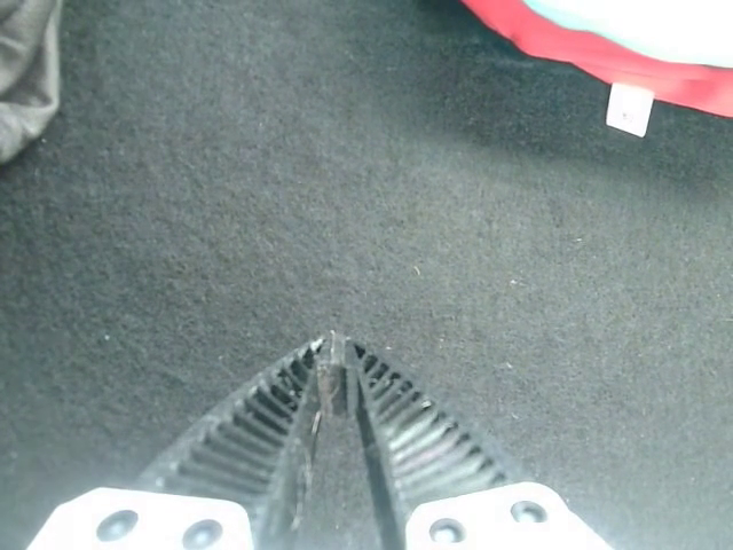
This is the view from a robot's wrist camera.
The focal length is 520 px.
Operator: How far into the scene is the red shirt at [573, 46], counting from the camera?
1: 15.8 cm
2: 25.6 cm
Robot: 1
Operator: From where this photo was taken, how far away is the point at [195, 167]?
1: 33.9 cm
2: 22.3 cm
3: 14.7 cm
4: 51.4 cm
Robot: 3
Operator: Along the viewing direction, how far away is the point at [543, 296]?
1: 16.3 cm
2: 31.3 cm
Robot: 1
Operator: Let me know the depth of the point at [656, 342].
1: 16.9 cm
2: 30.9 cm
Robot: 1
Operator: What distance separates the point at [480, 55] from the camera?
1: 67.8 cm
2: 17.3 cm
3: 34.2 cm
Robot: 2
